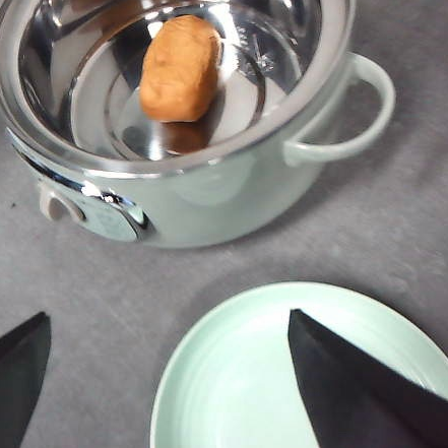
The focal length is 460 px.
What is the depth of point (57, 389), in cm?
35.1
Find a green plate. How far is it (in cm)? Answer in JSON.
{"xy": [228, 402], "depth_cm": 31.9}
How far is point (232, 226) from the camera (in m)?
0.312
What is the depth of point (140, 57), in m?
0.406
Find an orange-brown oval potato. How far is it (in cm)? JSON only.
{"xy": [181, 60], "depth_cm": 32.2}
